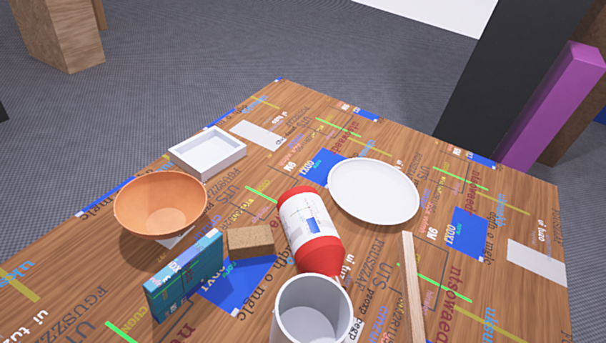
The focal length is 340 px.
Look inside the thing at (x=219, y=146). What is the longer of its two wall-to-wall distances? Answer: 91 mm
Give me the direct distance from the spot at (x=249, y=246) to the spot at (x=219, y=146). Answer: 238 mm
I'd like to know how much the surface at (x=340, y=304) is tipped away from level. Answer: 90°
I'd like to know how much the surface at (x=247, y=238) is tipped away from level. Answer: 0°
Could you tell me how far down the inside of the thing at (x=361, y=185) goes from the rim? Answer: 14 mm
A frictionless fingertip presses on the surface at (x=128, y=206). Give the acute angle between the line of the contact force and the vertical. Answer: 58°
